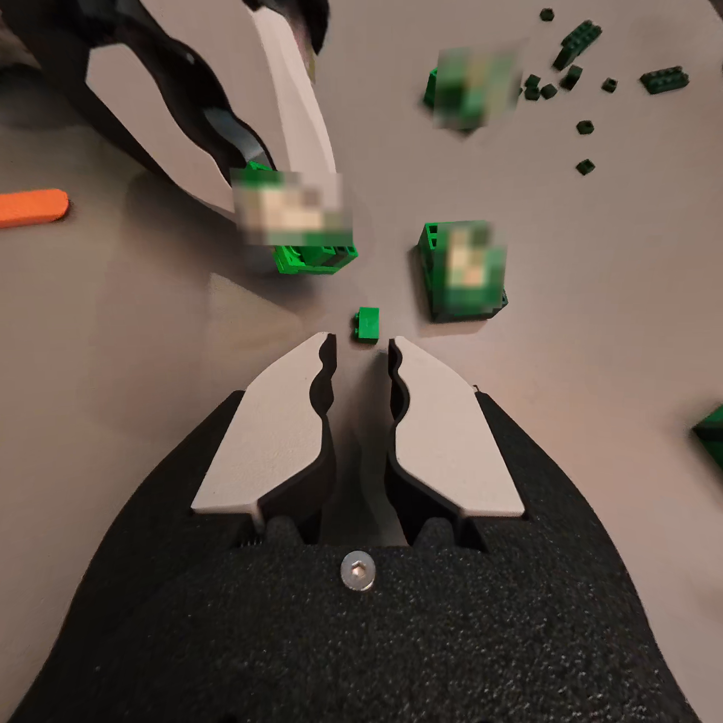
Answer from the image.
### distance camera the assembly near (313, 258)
I'd estimate 0.115 m.

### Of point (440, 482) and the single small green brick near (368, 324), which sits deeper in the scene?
That would be the single small green brick near (368, 324).

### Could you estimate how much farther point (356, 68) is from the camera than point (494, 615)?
0.155 m behind.

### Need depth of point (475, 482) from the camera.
0.068 m or so.

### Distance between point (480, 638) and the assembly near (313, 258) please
Roughly 0.112 m in a straight line.

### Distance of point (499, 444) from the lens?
It's roughly 0.077 m from the lens.

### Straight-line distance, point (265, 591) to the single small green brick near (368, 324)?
They're about 0.115 m apart.

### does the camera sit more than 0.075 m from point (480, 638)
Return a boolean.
false

